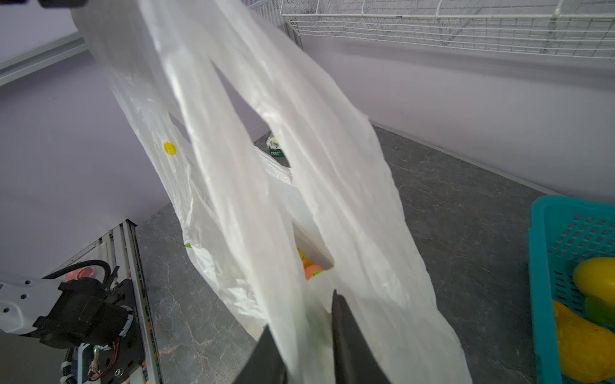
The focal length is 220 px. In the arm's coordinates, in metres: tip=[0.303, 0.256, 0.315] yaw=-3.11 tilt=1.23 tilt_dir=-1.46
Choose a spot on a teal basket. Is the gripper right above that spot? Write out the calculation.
Teal basket: at (560, 226)
Where the gripper would land: (359, 371)
Gap right in the picture ≈ 0.307 m
Gap up in the picture ≈ 0.134 m
Picture right, in the arm's axes = (cos(yaw), sin(yaw)) = (cos(-3.11), sin(-3.11)) = (-1.000, -0.032)
Picture up, in the arm's axes = (-sin(yaw), cos(yaw)) = (0.032, -1.000)
Move = gap right · picture right + gap up · picture up = 0.307 · (-1.000, -0.032) + 0.134 · (0.032, -1.000) = (-0.303, -0.144) m
Goal = tip + move = (0.303, 0.256) + (-0.303, -0.144) = (0.000, 0.112) m
Distance to move = √((-0.303)² + (-0.144)²) = 0.335 m
Lined up (within 0.02 m)? 0.335 ≥ 0.02, so no
